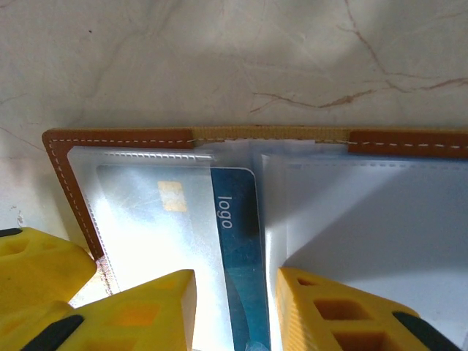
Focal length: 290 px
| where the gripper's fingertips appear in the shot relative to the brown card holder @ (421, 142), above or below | Below |
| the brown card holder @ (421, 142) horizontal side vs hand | Right |
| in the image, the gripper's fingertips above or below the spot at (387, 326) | Above |
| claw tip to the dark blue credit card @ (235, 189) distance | 1.3 inches |
